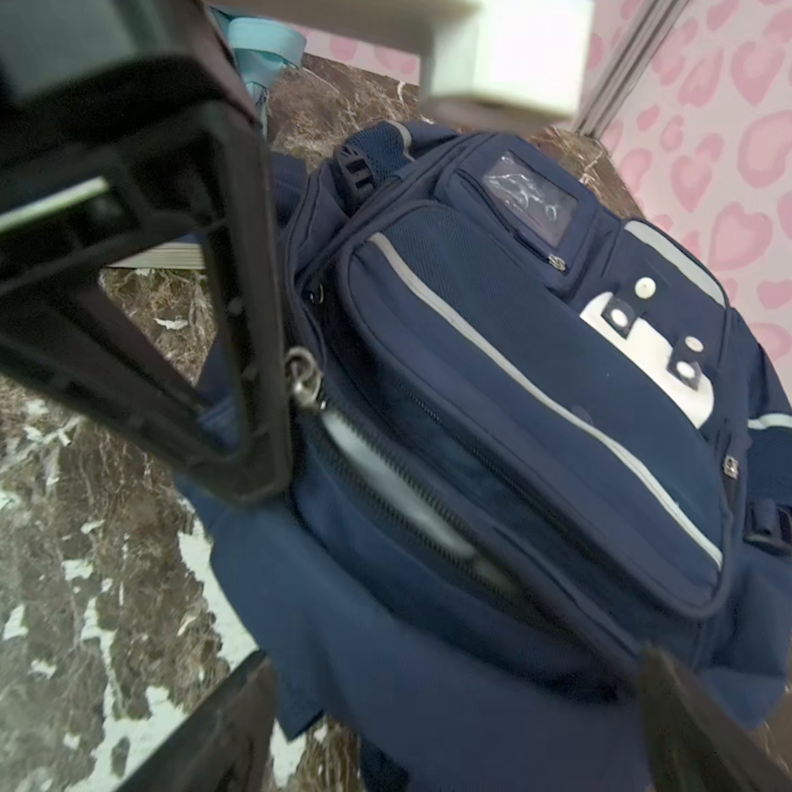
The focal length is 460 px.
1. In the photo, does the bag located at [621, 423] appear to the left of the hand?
no
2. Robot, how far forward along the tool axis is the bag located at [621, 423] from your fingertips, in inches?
5.6
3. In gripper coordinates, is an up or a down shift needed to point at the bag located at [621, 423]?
down
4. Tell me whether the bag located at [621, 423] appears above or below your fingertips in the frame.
above
